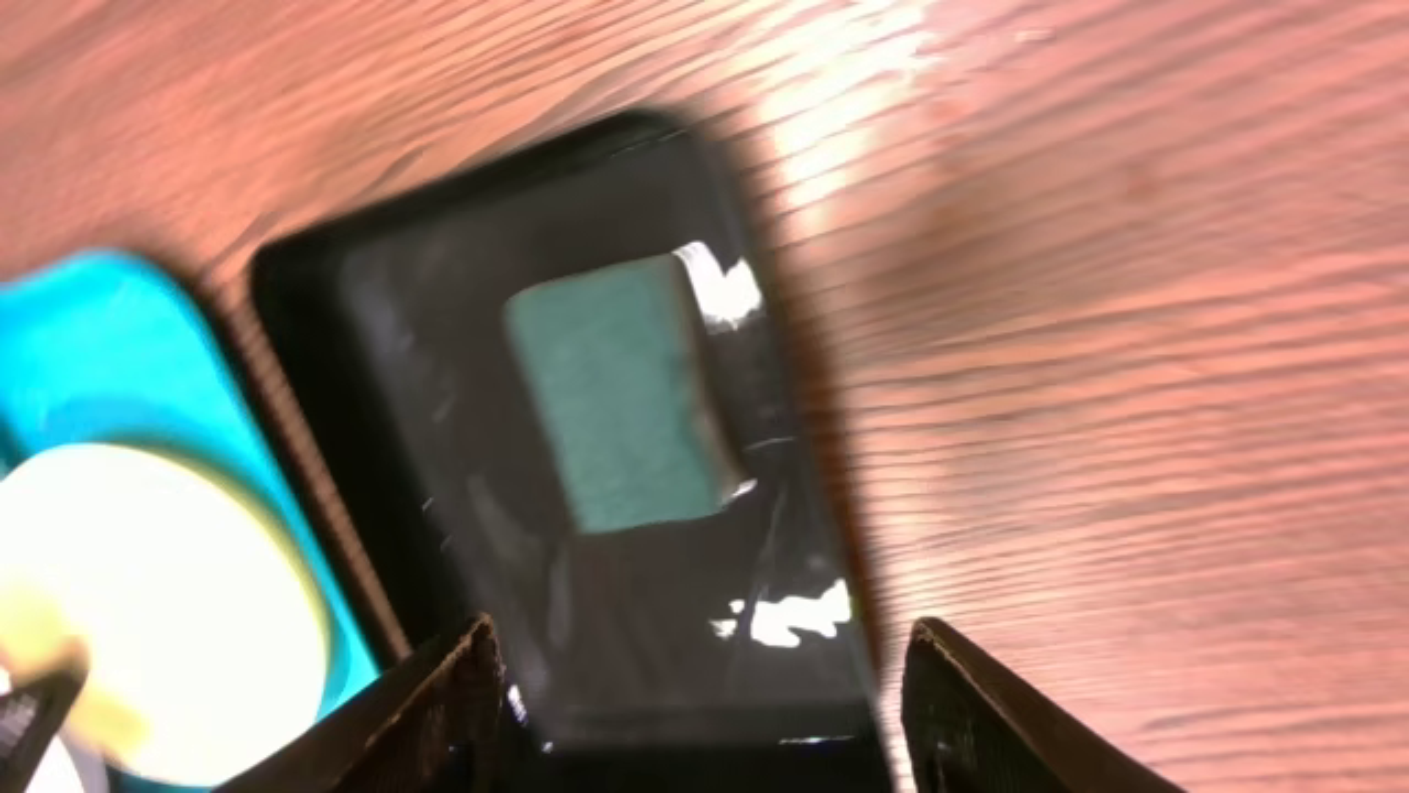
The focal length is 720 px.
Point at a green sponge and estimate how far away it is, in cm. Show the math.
Position in the image: (599, 322)
Edges: (589, 274), (655, 523)
Apparent size = sqrt((655 - 589)**2 + (523 - 274)**2) = 258 px
Actual size ~ 9.0 cm
Distance = focal length * actual size / apparent size = 720 * 9.0 / 258 = 25.1 cm
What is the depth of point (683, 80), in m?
0.235
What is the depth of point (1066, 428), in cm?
24.2
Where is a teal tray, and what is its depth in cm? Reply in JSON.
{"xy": [115, 373], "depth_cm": 33.8}
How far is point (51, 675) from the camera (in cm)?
37.4
